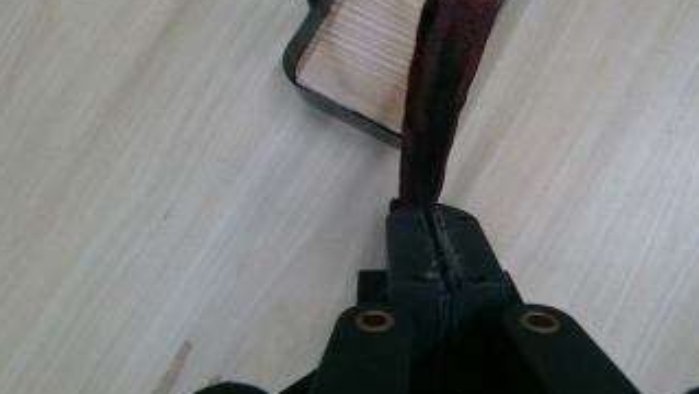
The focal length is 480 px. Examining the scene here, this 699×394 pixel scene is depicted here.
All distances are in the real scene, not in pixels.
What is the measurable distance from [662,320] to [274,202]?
23.9 cm

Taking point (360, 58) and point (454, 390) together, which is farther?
point (360, 58)

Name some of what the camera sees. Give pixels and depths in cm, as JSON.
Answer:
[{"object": "strap", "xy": [445, 84], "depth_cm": 12.7}]

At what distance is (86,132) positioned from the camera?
0.320m

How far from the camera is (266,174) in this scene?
0.300m

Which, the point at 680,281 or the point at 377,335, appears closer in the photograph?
the point at 377,335

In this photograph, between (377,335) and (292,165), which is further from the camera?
(292,165)

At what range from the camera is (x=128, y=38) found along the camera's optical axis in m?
0.328

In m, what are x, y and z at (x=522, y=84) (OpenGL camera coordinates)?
(0.108, 0.070, -0.292)

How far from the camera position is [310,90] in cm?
27.9

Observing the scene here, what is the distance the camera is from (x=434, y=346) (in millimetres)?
82

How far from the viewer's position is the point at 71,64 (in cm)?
33.0

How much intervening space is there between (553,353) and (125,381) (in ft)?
0.949

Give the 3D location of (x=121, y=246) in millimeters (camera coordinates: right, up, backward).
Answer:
(-140, -31, -303)

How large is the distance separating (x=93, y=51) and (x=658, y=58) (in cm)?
36.4

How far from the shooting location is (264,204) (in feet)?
0.975

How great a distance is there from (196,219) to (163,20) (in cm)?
13.6

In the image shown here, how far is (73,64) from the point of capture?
1.081ft
